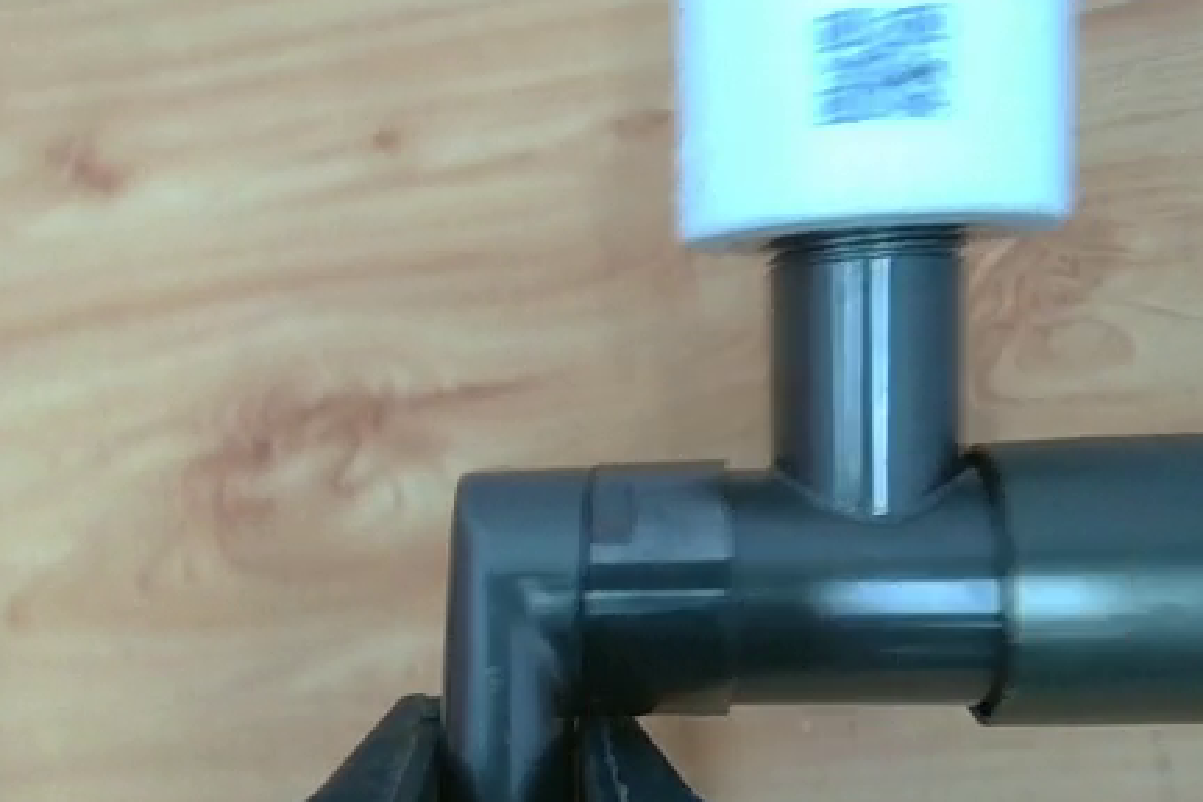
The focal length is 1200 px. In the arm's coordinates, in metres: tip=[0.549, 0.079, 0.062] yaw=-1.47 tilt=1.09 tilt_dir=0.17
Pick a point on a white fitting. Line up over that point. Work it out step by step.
White fitting: at (873, 29)
Where the gripper would land: (515, 749)
Offset right in the picture: about 0.046 m
Offset up in the picture: about 0.058 m
Picture right, in the arm's axes = (cos(yaw), sin(yaw)) = (cos(-1.47), sin(-1.47)) = (0.101, -0.995)
Picture up, in the arm's axes = (-sin(yaw), cos(yaw)) = (0.995, 0.101)
Move = offset right * picture right + offset up * picture up = 0.046 * (0.101, -0.995) + 0.058 * (0.995, 0.101) = (0.062, -0.040) m
Goal = tip + move = (0.549, 0.079) + (0.062, -0.040) = (0.611, 0.039) m
Distance to move = sqrt(0.062^2 + (-0.040)^2) = 0.074 m
Lined up before the move (within 0.02 m)? 0.074 >= 0.02, so no
